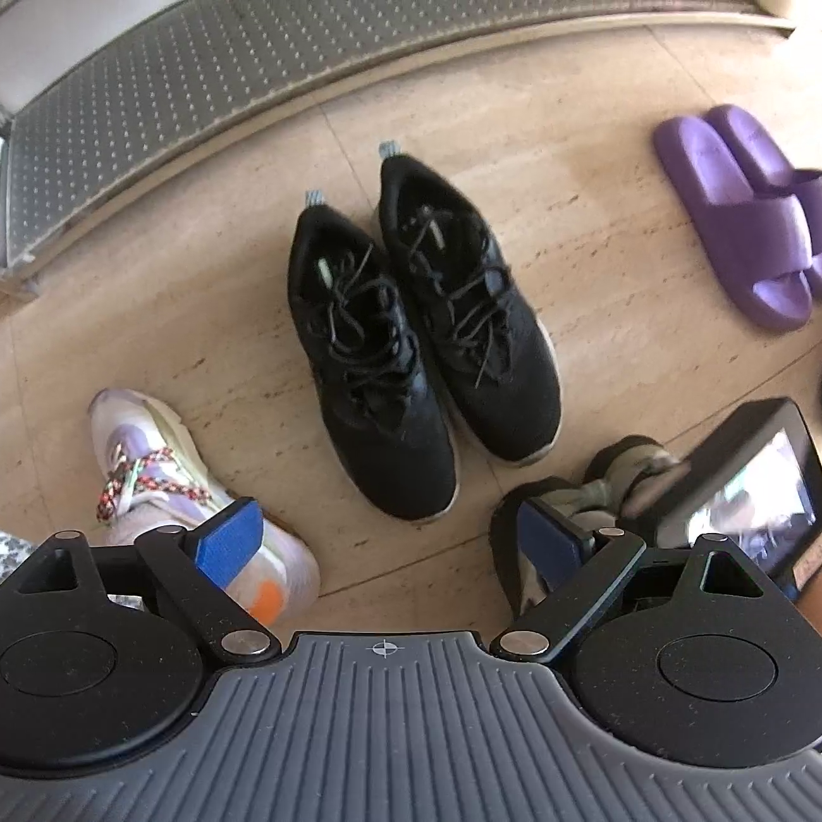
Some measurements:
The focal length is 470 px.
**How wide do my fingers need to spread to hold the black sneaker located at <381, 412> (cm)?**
About 7.8 centimeters.

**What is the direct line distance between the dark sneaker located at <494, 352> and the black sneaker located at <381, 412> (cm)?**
Best guess: 9.2 centimeters.

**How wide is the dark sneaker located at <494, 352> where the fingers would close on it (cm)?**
Close to 7.8 centimeters.

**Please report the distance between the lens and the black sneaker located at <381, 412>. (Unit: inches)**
13.2 inches.

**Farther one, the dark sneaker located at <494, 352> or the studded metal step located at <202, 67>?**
The studded metal step.

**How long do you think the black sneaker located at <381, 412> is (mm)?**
I make the black sneaker located at <381, 412> about 248 millimeters.

